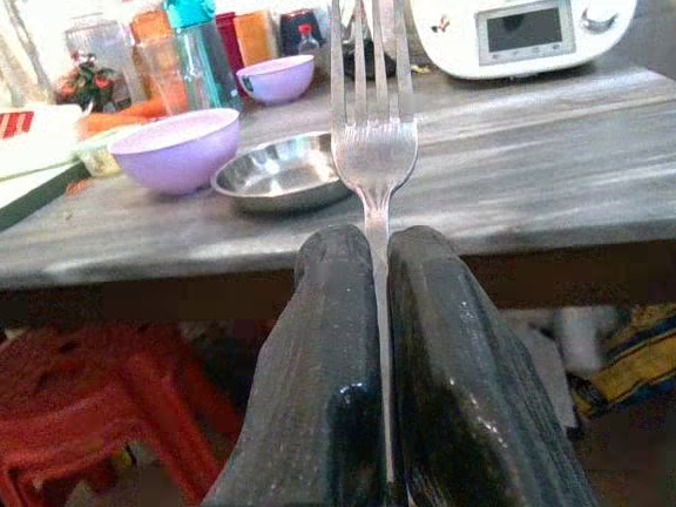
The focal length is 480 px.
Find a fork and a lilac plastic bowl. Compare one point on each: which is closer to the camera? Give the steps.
Fork: pixel (373, 146), depth ~ 12.6 cm
Lilac plastic bowl: pixel (173, 155), depth ~ 44.9 cm
Depths: 12.6 < 44.9
Answer: fork
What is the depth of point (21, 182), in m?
0.607
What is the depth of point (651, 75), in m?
0.549
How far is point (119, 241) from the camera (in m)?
0.422
